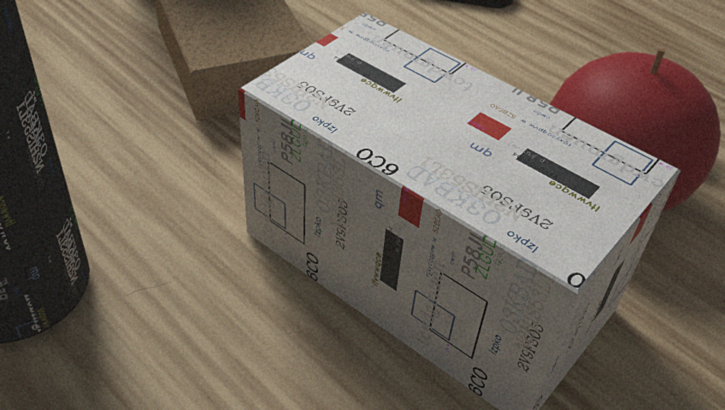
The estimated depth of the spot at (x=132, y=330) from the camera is 28.4 centimeters.
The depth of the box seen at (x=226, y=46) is 36.1 centimeters.
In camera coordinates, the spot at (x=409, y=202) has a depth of 24.2 centimeters.
